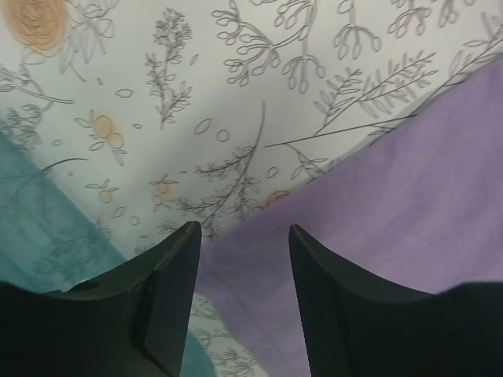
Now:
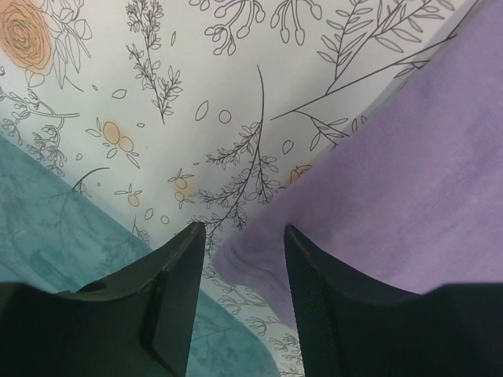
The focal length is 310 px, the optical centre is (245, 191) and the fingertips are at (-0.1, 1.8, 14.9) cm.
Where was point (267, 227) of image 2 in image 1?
[238, 241]
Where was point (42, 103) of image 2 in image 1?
[33, 82]
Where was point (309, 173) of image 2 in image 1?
[286, 198]
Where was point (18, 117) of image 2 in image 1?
out of view
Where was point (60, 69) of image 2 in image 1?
[66, 55]
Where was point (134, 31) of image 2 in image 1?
[157, 43]
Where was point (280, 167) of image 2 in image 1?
[262, 189]
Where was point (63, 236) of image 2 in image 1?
[3, 223]
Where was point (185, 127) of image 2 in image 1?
[182, 137]
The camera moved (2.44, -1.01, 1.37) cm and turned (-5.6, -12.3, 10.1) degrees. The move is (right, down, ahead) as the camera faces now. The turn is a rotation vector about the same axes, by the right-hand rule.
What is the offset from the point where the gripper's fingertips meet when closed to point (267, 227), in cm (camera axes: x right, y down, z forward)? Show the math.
Same point in image 1: (238, 241)
Lens distortion: small
Corrected for the turn = (238, 241) rotated by (5.6, 12.3, -10.1) degrees = (311, 206)
Shift in x = 311 − 267 = 44 px
Pixels from centre = 311 − 245 = 66 px
Depth = (focal length × move right − pixels from centre × move ahead) / shift = (310 × 2.44 − 66 × 1.37) / 44 = (756.4 − 90.42) / 44 = 665.98 / 44 = 15.1 cm
Right of the camera = (x − centre x) × depth / focal length = (267 − 245) × 15.1 / 310 = 1.1 cm
Down from the camera = (y − centre y) × depth / focal length = (227 − 191) × 15.1 / 310 = 1.8 cm
Offset = (right, down, depth) − fingertips = (1.1, 1.8, 15.1) − (-0.1, 1.8, 14.9) = (1.2, 0.0, 0.2) cm
Between the fingers? yes
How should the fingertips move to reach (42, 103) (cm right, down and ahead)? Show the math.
Same point in image 1: (33, 82)
Lens distortion: small
Corrected for the turn = (33, 82) rotated by (5.6, 12.3, -10.1) degrees = (98, 93)
Shift in x = 98 − 42 = 56 px
Pixels from centre = 98 − 245 = -147 px
Depth = (focal length × move right − pixels from centre × move ahead) / shift = (310 × 2.44 − (-147) × 1.37) / 56 = (756.4 − (-201.39)) / 56 = 957.79 / 56 = 17.1 cm
Right of the camera ≈ -11.4 cm
Down from the camera ≈ -4.9 cm
Offset = (right, down, depth) − fingertips = (-11.4, -4.9, 17.1) − (-0.1, 1.8, 14.9) = (-11.3, -6.7, 2.2) cm
Between the fingers? no
